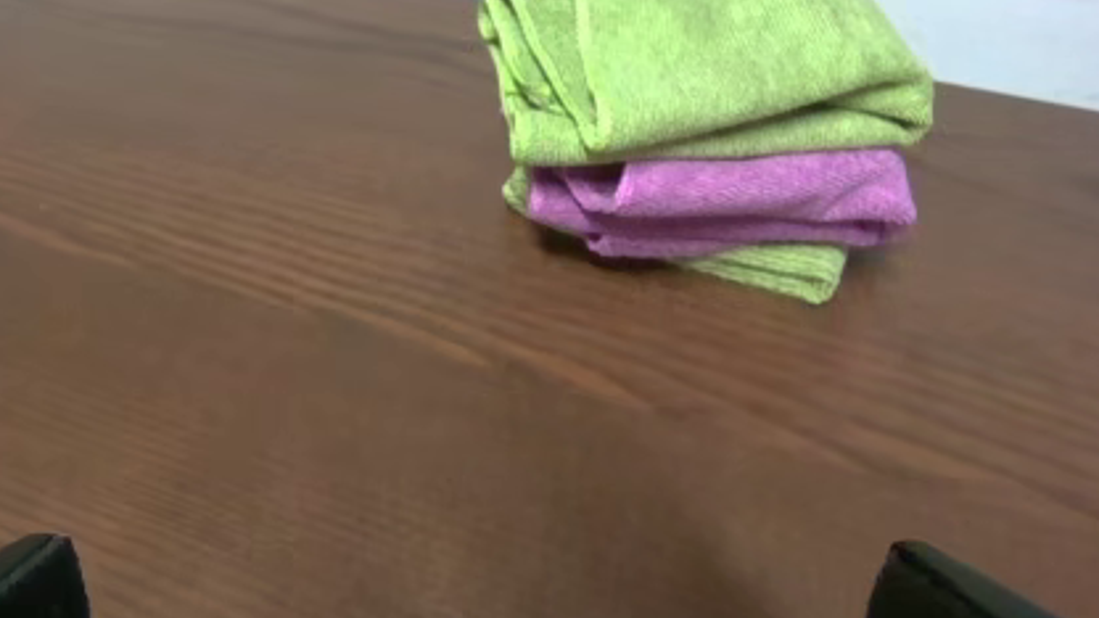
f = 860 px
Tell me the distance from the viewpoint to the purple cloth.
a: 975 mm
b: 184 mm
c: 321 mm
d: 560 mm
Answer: c
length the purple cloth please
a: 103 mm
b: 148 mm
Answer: b
